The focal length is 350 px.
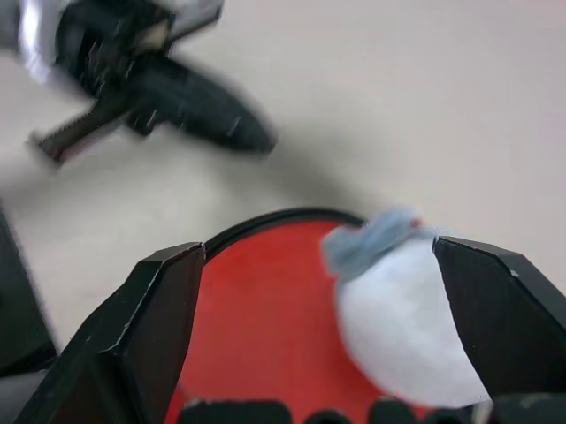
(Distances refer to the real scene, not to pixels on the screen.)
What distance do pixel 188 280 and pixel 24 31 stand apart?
0.148 metres

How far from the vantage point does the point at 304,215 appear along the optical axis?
0.788ft

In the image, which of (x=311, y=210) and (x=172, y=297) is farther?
(x=311, y=210)

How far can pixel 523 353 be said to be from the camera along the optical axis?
6.7 cm

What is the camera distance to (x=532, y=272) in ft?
0.236

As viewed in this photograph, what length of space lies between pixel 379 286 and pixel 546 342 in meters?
0.089

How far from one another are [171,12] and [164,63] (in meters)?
0.023

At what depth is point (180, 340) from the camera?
3.22 inches

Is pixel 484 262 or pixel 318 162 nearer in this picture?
pixel 484 262

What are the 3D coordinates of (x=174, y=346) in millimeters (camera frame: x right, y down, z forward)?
(-23, 30, 78)

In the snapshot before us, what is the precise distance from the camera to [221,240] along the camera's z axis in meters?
0.227

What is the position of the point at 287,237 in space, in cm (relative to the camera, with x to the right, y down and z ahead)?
(0.6, 1.6, 22.9)

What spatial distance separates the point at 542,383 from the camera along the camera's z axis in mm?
63

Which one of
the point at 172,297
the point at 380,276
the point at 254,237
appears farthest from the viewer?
the point at 254,237

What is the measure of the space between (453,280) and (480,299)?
0.013 meters

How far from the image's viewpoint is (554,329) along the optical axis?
0.060m

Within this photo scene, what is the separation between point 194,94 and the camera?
0.159m

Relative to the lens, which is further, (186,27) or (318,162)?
(318,162)

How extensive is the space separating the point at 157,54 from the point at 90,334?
0.146 m

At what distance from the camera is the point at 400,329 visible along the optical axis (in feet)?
0.469

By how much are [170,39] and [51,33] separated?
0.051 meters

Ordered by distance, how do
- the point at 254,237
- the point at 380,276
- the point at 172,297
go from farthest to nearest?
the point at 254,237
the point at 380,276
the point at 172,297

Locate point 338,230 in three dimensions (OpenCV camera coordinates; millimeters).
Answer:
(29, 9, 168)
